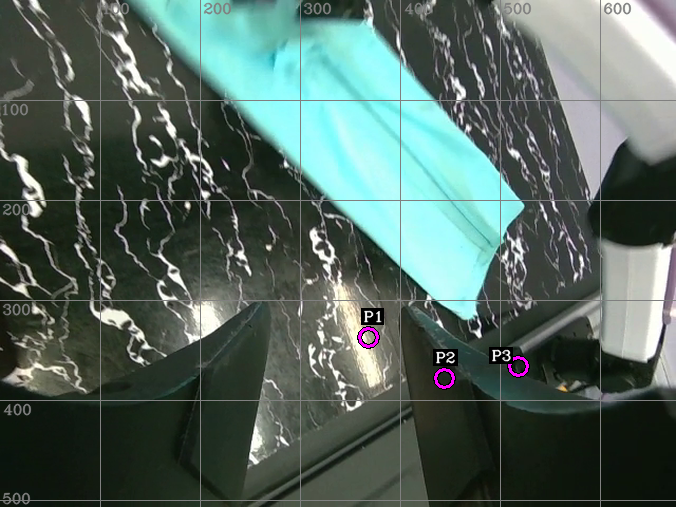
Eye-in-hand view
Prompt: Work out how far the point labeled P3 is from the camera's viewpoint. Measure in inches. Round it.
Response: 23 in

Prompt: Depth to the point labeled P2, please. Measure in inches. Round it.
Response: 3 in

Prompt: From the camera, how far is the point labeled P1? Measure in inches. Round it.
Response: 19 in

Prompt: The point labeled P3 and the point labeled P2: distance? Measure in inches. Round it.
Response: 22 in

